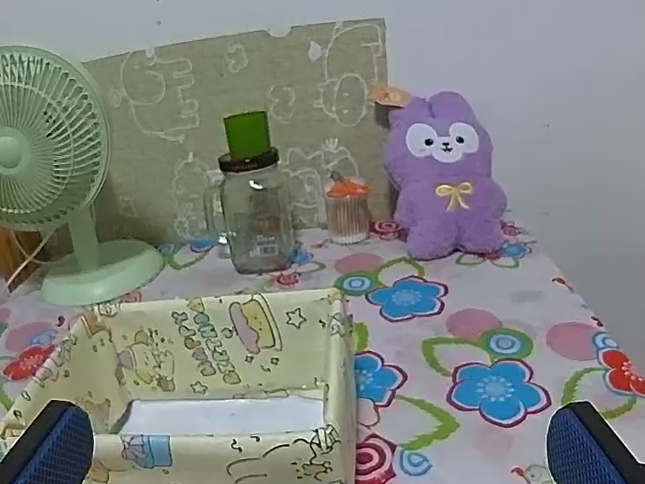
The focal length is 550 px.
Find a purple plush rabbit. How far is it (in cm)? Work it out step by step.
Pixel: (439, 149)
Edges: (397, 186), (491, 167)
Span in pixels = sqrt((491 - 397)**2 + (186 - 167)**2) = 96 px
Physical span ~ 11.8 cm
Depth = focal length * physical span / span in pixels = 550 * 11.8 / 96 = 67.6 cm
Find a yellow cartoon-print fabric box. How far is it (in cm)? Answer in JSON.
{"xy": [223, 345], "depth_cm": 39.7}
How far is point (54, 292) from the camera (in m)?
0.64
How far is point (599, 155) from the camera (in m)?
0.73
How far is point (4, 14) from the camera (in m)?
0.65
